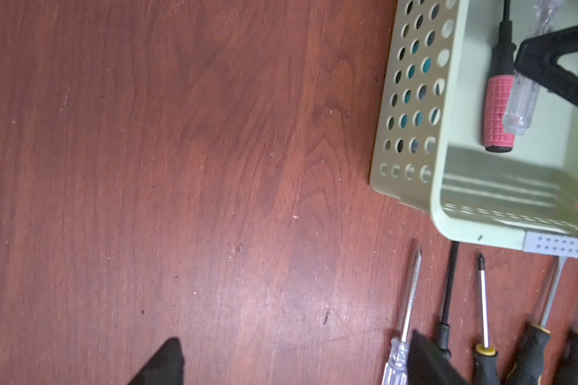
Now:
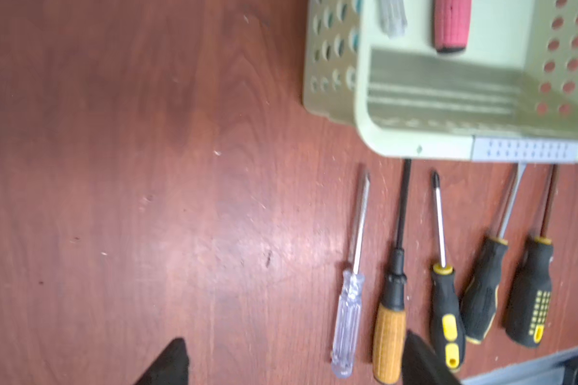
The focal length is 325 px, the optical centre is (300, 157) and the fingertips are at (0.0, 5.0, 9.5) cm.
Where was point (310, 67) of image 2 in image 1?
[380, 154]
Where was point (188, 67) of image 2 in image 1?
[282, 146]
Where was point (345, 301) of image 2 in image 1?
[392, 369]
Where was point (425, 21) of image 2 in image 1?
[475, 123]
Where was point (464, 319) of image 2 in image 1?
out of view
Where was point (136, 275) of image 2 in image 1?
[216, 316]
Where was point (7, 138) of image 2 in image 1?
[143, 189]
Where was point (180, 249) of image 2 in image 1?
[254, 298]
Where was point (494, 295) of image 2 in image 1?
out of view
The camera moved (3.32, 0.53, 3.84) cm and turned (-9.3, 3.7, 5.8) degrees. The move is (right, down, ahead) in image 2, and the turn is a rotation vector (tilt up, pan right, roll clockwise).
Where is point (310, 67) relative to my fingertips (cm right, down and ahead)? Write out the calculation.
Match in image 1: (380, 154)
Lens distortion: small
With the camera's turn undone = (380, 154) rotated by (9.3, -3.7, -5.8) degrees = (356, 94)
Shift in x = 356 - 310 = 46 px
Pixels from centre = 356 - 300 = 56 px
Depth = (focal length * move right - pixels from centre * move ahead) / shift = (325 * 3.32 - 56 * 3.84) / 46 = (1079 - 215.04) / 46 = 863.96 / 46 = 18.8 cm
Right of the camera: about 0.6 cm
Down from the camera: about -4.9 cm
Offset = (right, down, depth) - fingertips = (0.6, -4.9, 18.8) - (0.0, 5.0, 9.5) = (0.6, -9.9, 9.3) cm
Between the fingers? no
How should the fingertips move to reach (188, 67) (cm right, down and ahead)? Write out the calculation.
Match in image 1: (282, 146)
Lens distortion: small
With the camera's turn undone = (282, 146) rotated by (9.3, -3.7, -5.8) degrees = (257, 95)
Shift in x = 257 - 188 = 69 px
Pixels from centre = 257 - 300 = -43 px
Depth = (focal length * move right - pixels from centre * move ahead) / shift = (325 * 3.32 - (-43) * 3.84) / 69 = (1079 - (-165.12)) / 69 = 1244.12 / 69 = 18.0 cm
Right of the camera: about -6.2 cm
Down from the camera: about -4.7 cm
Offset = (right, down, depth) - fingertips = (-6.2, -4.7, 18.0) - (0.0, 5.0, 9.5) = (-6.2, -9.7, 8.5) cm
Between the fingers? no
